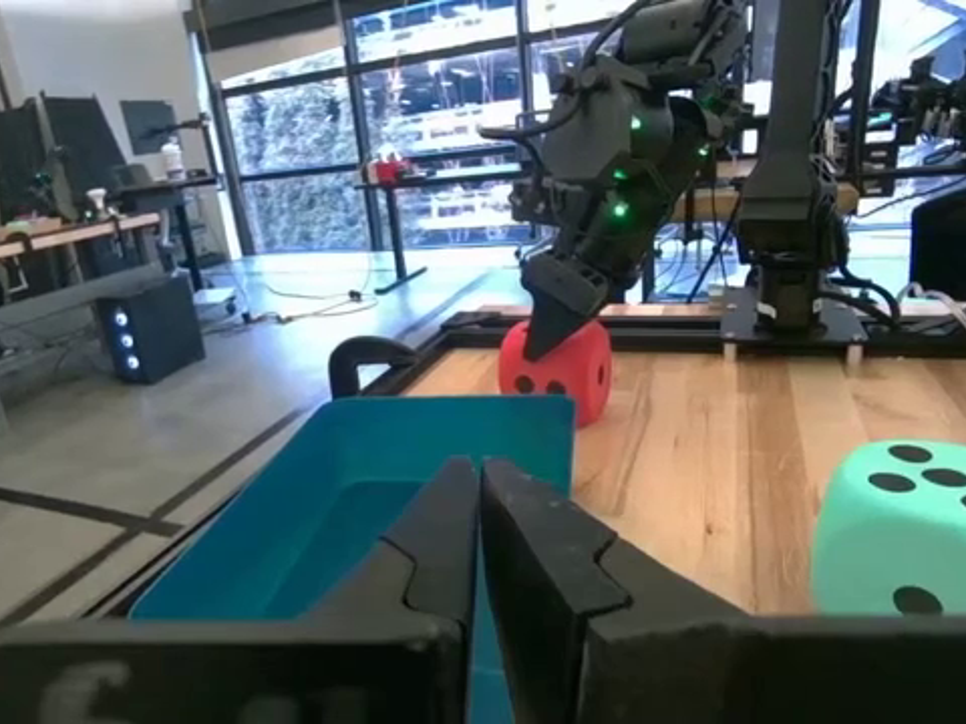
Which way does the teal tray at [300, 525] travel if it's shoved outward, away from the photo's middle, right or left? left
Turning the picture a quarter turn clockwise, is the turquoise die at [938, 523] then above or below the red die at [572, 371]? below
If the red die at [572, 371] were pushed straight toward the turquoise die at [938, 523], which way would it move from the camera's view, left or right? right
